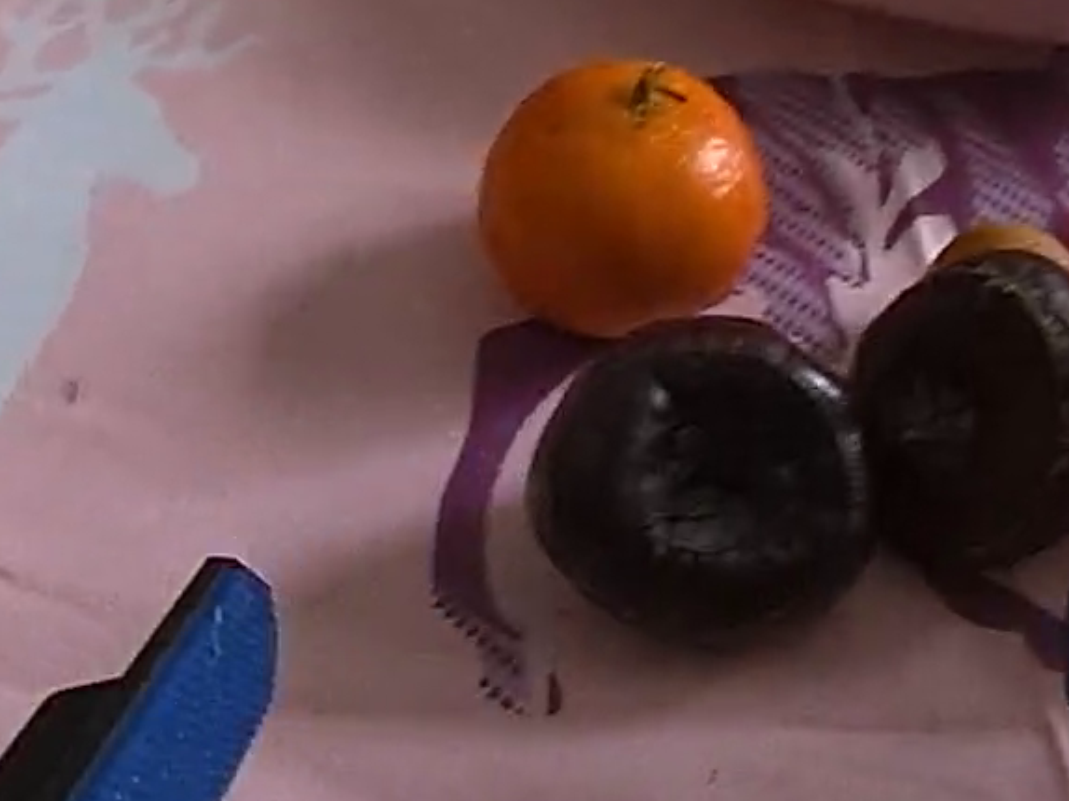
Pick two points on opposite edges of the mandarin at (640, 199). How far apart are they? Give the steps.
True span ~ 4.6 cm
Edges: (477, 199), (770, 199)
Span in the image = 770 - 477 = 293 px
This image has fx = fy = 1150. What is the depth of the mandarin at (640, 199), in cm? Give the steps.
Depth = focal length * true span / span in the image = 1150 * 4.6 / 293 = 18.1 cm
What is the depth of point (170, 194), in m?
0.207
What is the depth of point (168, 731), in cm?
8.7
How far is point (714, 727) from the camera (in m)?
0.143
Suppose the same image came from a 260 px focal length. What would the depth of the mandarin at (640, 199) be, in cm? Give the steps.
Depth = focal length * true span / span in the image = 260 * 4.6 / 293 = 4.1 cm
